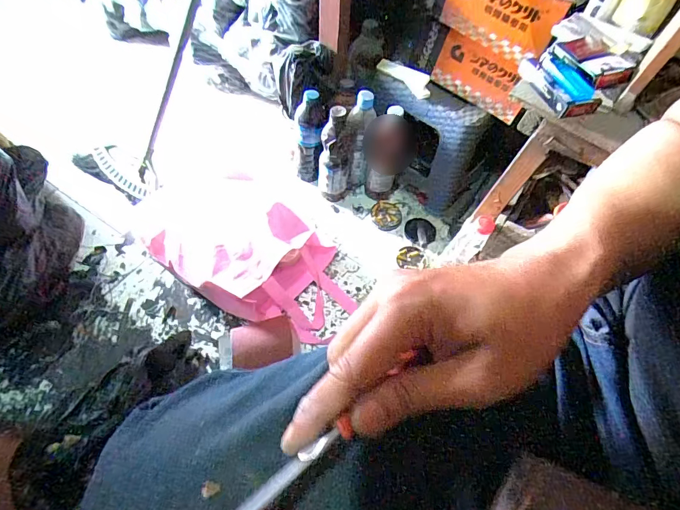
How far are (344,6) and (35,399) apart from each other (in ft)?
2.804

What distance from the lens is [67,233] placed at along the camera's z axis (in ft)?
2.553

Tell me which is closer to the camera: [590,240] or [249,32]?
[590,240]

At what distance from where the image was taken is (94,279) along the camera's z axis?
761 millimetres

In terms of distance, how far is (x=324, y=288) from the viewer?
79.9cm

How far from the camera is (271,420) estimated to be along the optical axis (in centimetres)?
22.6

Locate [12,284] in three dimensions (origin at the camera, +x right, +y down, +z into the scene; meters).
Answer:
(-0.545, 0.048, 0.663)

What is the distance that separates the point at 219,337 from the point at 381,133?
503 mm

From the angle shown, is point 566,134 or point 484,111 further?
point 484,111

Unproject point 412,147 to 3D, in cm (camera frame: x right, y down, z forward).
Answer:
(15.1, -22.2, 82.6)

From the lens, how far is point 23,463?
20.02 inches

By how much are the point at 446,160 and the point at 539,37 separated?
0.854ft

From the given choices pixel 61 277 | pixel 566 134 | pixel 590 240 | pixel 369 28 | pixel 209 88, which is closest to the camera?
pixel 590 240

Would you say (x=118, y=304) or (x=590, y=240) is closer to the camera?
(x=590, y=240)

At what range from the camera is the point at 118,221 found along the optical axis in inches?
33.25

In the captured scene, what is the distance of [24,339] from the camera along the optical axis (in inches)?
26.92

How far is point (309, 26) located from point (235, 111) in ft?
1.366

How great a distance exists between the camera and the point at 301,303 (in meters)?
0.777

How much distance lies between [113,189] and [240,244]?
0.407 metres

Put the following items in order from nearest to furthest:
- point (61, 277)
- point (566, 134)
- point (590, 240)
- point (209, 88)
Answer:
1. point (590, 240)
2. point (566, 134)
3. point (61, 277)
4. point (209, 88)

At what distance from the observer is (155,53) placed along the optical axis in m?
1.110

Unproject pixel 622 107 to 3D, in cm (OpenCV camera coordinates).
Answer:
(32.1, -16.8, 45.4)

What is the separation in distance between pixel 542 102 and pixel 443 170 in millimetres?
396
